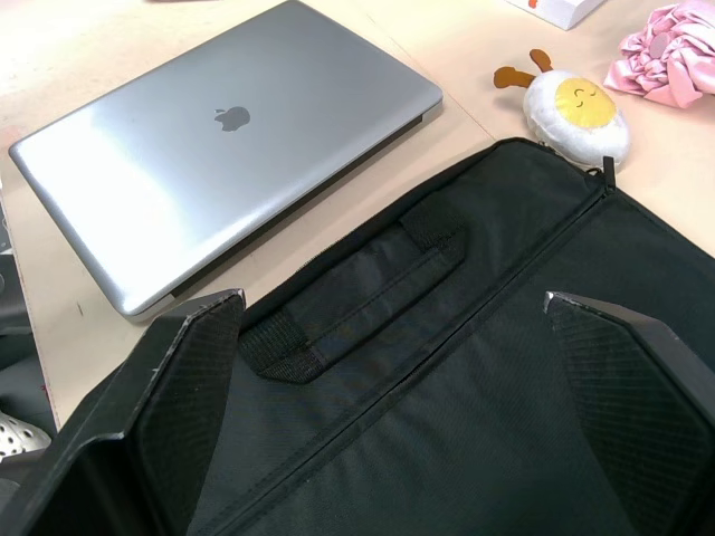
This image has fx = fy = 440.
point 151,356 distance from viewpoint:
6.8 centimetres
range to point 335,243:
29.1 centimetres
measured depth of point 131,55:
43.5 centimetres
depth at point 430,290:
28.0 centimetres
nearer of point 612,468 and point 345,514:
Point 612,468
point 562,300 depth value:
10.0 centimetres
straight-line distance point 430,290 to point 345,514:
13.5 centimetres
